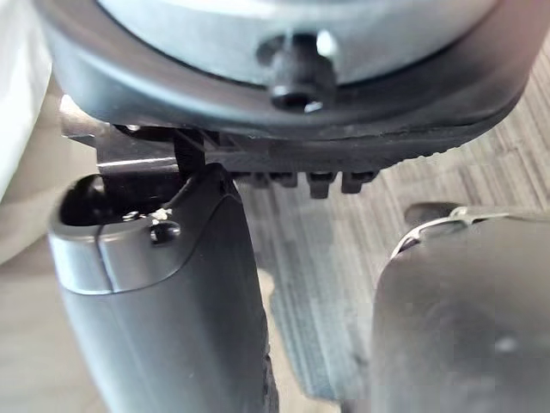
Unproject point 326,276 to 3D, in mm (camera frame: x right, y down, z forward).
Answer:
(118, 168, 654)

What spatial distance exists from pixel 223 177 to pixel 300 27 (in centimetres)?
4.0

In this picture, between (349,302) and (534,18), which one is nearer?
(534,18)

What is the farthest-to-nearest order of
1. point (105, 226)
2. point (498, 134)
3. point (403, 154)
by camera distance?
point (498, 134) → point (403, 154) → point (105, 226)

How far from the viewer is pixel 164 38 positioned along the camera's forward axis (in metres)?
0.04

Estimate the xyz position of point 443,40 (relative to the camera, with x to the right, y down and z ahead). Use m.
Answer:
(0.029, -0.030, 0.046)

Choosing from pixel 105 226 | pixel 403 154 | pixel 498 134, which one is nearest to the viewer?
pixel 105 226

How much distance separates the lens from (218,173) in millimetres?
69

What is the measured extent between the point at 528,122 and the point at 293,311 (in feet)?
2.15

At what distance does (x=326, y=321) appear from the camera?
2.112 feet

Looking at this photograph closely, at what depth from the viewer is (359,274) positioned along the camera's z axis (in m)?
0.63

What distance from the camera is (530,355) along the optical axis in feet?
0.39

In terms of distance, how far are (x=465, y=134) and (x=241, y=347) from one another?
8.2cm

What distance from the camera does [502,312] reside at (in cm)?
14.1

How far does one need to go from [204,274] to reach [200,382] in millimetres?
26

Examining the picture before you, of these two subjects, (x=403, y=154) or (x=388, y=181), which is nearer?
(x=403, y=154)

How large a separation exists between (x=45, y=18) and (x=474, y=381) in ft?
0.65

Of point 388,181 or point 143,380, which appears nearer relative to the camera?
point 143,380

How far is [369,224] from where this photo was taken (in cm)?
62.1

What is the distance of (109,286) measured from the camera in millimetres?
50

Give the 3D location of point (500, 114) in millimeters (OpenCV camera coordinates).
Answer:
(55, -24, 64)

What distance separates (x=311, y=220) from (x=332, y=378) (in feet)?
1.27

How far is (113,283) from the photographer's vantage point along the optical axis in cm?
5.0
